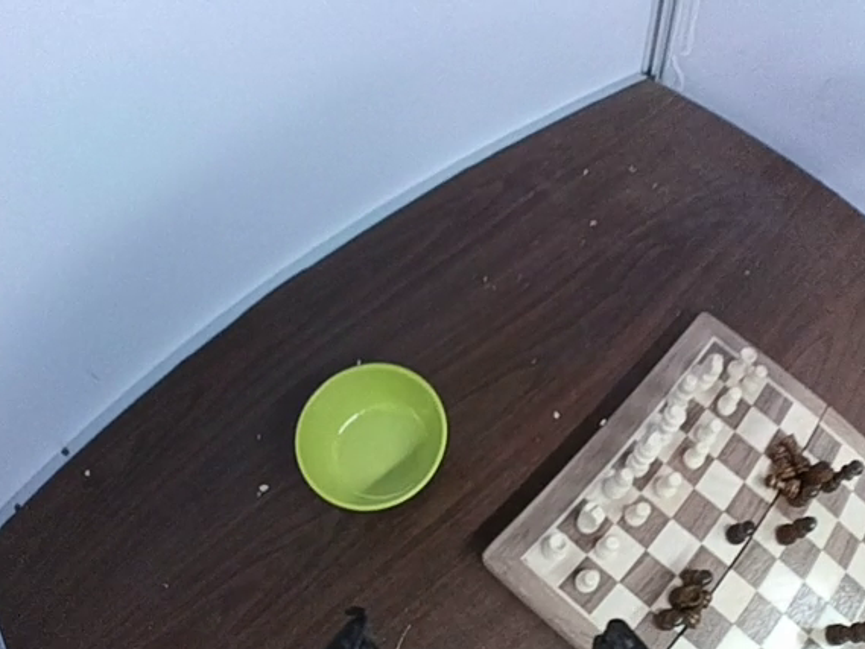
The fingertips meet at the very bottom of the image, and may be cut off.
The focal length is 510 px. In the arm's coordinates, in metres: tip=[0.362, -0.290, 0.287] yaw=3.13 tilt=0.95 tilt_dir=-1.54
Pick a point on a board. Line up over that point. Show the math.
Board: at (777, 593)
Spot straight below the gripper: (506, 646)
Gap right in the image ~ 0.201 m
Gap up in the image ~ 0.021 m
Image right, in the arm's axes = (cos(yaw), sin(yaw)) = (cos(3.13), sin(3.13)) = (-1.000, 0.012)
Image up, in the arm's axes = (-sin(yaw), cos(yaw)) = (-0.012, -1.000)
Move = gap right * image right + gap up * image up = 0.201 * (-1.000, 0.012) + 0.021 * (-0.012, -1.000) = (-0.201, -0.019) m
New position = tip + move = (0.362, -0.290) + (-0.201, -0.019) = (0.161, -0.309) m
Distance to move = sqrt((-0.201)**2 + (-0.019)**2) = 0.202 m
Lined up before the move (within 0.02 m)? 0.202 >= 0.02, so no
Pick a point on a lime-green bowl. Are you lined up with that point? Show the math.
Lime-green bowl: at (371, 432)
Spot straight below the gripper: (506, 646)
Gap right in the image ~ -0.107 m
Gap up in the image ~ 0.162 m
Image right, in the arm's axes = (cos(yaw), sin(yaw)) = (cos(3.13), sin(3.13)) = (-1.000, 0.012)
Image up, in the arm's axes = (-sin(yaw), cos(yaw)) = (-0.012, -1.000)
Move = gap right * image right + gap up * image up = -0.107 * (-1.000, 0.012) + 0.162 * (-0.012, -1.000) = (0.105, -0.163) m
New position = tip + move = (0.362, -0.290) + (0.105, -0.163) = (0.467, -0.453) m
Distance to move = sqrt(0.105**2 + (-0.163)**2) = 0.194 m
Lined up (within 0.02 m)? 0.194 >= 0.02, so no
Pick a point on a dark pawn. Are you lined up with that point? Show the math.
Dark pawn: at (788, 532)
Spot straight below the gripper: (506, 646)
Gap right in the image ~ 0.207 m
Gap up in the image ~ 0.063 m
Image right, in the arm's axes = (cos(yaw), sin(yaw)) = (cos(3.13), sin(3.13)) = (-1.000, 0.012)
Image up, in the arm's axes = (-sin(yaw), cos(yaw)) = (-0.012, -1.000)
Move = gap right * image right + gap up * image up = 0.207 * (-1.000, 0.012) + 0.063 * (-0.012, -1.000) = (-0.208, -0.061) m
New position = tip + move = (0.362, -0.290) + (-0.208, -0.061) = (0.154, -0.351) m
Distance to move = sqrt((-0.208)**2 + (-0.061)**2) = 0.217 m
Lined up (within 0.02 m)? 0.217 >= 0.02, so no
